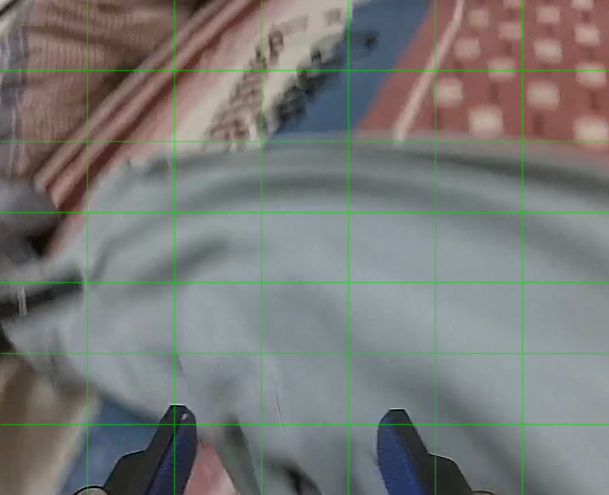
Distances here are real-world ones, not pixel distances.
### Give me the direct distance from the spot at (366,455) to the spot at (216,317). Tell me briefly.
Close to 97 mm.

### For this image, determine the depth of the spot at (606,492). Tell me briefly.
88 mm from the camera.

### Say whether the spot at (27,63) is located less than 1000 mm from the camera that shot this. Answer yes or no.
yes

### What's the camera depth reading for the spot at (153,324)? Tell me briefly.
It's roughly 223 mm from the lens.

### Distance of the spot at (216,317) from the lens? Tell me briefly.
The depth is 197 mm.

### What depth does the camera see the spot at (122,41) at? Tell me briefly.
About 693 mm.

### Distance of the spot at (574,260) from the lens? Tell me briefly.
I'd estimate 140 mm.

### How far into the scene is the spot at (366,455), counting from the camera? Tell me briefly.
It's roughly 133 mm from the lens.

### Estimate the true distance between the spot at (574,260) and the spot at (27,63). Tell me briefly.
~823 mm

